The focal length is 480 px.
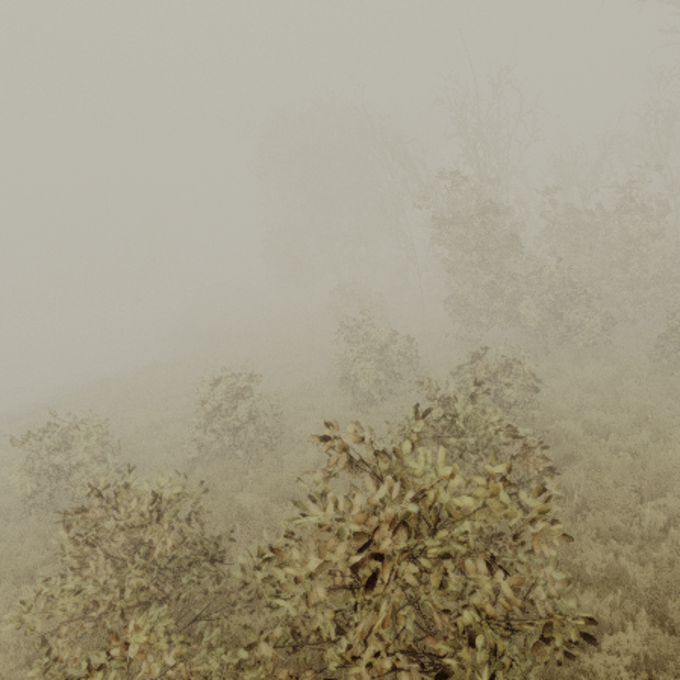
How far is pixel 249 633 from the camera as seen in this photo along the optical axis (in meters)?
4.24

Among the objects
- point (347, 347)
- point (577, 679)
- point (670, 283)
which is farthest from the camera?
point (670, 283)

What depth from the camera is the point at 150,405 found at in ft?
53.9

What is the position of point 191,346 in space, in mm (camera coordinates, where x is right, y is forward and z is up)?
(-8345, 28427, -260)

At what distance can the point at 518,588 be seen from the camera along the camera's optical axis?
18.1 feet

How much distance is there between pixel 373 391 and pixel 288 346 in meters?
10.2

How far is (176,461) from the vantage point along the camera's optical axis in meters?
11.9

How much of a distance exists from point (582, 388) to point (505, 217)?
320 inches

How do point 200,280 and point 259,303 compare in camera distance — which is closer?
point 259,303

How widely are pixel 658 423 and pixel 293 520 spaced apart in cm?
847

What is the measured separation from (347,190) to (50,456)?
29.4 meters

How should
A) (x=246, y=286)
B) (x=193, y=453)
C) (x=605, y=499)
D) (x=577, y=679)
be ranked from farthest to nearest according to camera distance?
(x=246, y=286) > (x=193, y=453) > (x=605, y=499) > (x=577, y=679)

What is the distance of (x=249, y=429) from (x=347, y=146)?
2753 cm

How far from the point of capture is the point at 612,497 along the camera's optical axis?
7113mm

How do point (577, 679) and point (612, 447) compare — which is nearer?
point (577, 679)

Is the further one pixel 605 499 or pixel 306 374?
pixel 306 374

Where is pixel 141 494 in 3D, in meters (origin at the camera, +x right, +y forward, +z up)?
(-2.19, 5.70, -1.71)

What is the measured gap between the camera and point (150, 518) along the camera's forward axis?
215 inches

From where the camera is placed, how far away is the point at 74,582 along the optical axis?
5.44 metres

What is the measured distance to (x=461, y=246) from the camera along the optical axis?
56.0 ft
